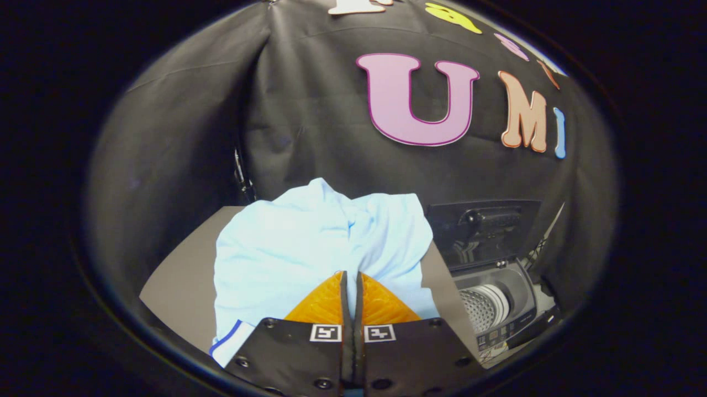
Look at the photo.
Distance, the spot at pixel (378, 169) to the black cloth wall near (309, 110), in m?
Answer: About 0.265 m
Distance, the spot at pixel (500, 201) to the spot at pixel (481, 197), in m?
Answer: About 0.242 m
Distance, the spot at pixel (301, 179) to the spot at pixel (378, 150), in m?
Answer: About 0.234 m
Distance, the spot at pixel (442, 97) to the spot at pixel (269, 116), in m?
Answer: About 0.470 m
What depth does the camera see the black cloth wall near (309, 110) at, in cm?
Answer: About 40.6 cm
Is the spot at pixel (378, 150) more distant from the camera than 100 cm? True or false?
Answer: False
